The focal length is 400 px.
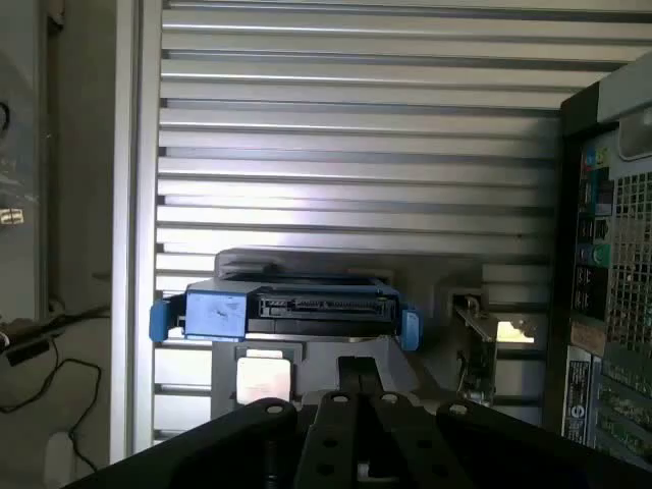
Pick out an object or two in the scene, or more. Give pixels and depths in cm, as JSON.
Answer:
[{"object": "processor chip", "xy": [262, 375], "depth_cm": 31.4}, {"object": "expansion card", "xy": [477, 336], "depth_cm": 26.3}, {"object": "hard drive", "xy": [305, 306], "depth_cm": 17.7}, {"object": "computer case", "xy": [611, 306], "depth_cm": 26.3}]

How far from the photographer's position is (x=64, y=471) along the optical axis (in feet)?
3.993

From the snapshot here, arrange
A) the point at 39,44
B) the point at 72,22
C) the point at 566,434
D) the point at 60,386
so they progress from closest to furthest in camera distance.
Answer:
the point at 566,434, the point at 39,44, the point at 72,22, the point at 60,386

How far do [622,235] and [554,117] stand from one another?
0.383 feet

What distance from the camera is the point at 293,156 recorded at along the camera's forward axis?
0.329 meters

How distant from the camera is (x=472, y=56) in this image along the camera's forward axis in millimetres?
321

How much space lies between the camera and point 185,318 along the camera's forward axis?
0.567 ft

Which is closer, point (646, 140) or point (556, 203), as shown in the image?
point (646, 140)

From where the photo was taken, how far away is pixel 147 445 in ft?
1.110

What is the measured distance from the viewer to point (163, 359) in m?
0.337

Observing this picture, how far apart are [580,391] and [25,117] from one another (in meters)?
1.309

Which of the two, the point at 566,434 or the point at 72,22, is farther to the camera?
the point at 72,22

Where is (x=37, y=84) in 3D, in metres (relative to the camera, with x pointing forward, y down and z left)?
(1.042, -0.434, 0.757)

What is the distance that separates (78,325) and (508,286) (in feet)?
4.211

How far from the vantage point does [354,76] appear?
0.325 metres

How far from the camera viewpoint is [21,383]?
1226 millimetres

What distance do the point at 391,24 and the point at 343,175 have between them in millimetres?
128

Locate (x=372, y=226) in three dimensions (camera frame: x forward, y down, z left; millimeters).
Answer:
(328, -18, -39)
